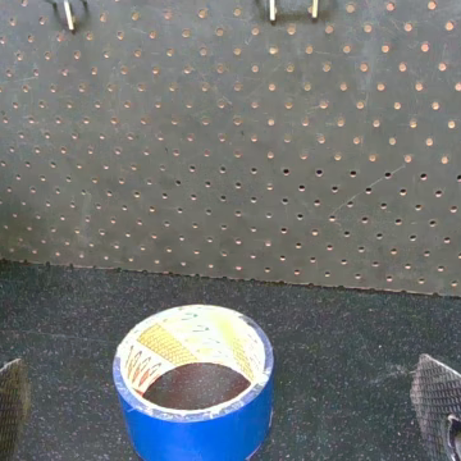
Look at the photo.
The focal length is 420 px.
[INFO] TCP lateral offset to the tape roll: left by 2 centimetres
[INFO] Wrist image vertical direction from the tool axis for the tape roll: down
